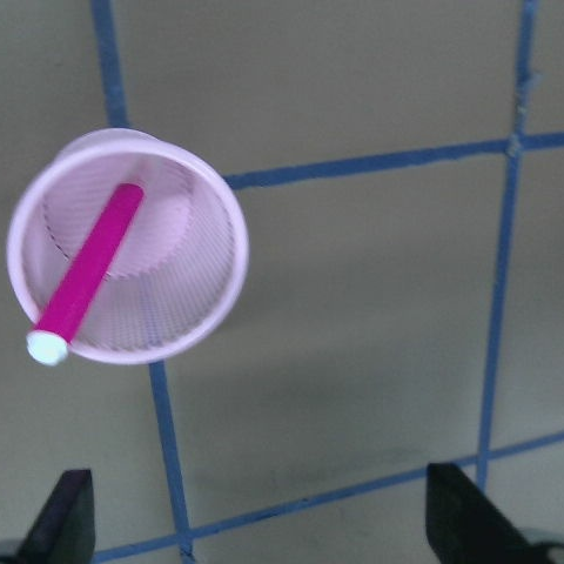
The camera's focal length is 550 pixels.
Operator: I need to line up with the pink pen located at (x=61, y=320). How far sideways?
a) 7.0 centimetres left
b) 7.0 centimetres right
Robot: a
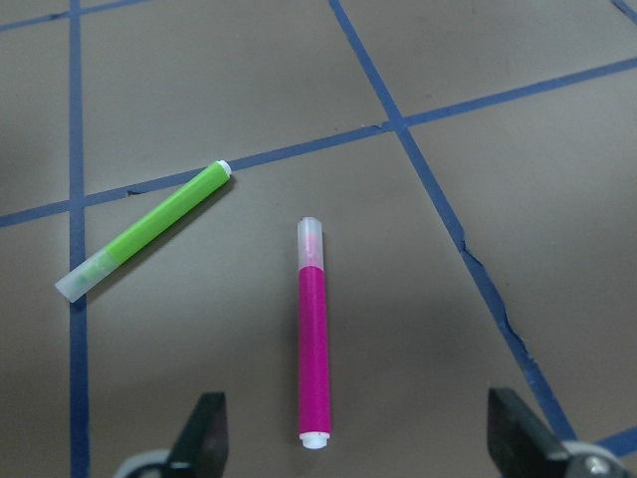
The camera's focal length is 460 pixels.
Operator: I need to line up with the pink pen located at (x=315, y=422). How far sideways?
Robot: 1.5 centimetres left
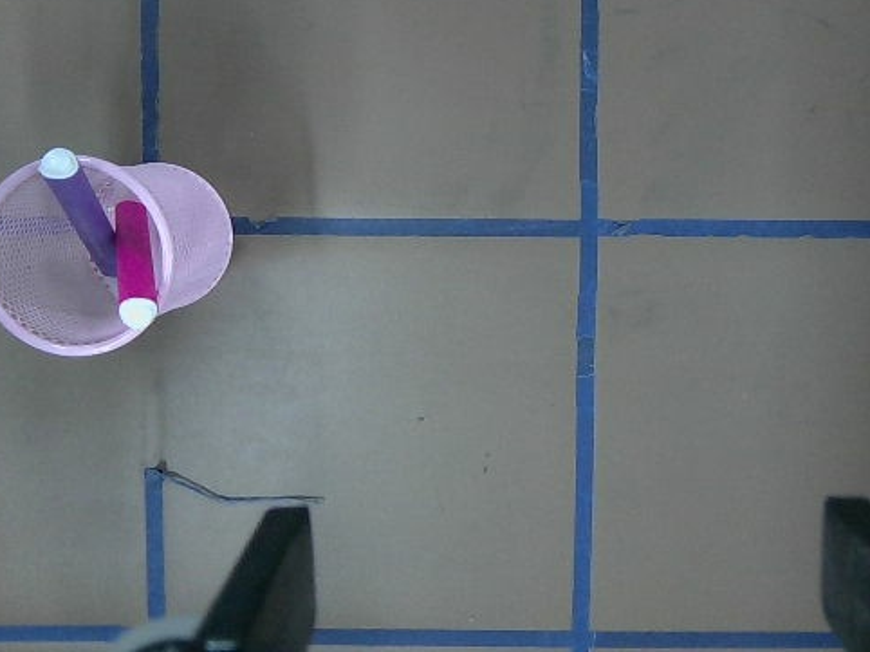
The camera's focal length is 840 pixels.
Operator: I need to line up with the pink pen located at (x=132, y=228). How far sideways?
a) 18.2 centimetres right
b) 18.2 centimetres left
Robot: b
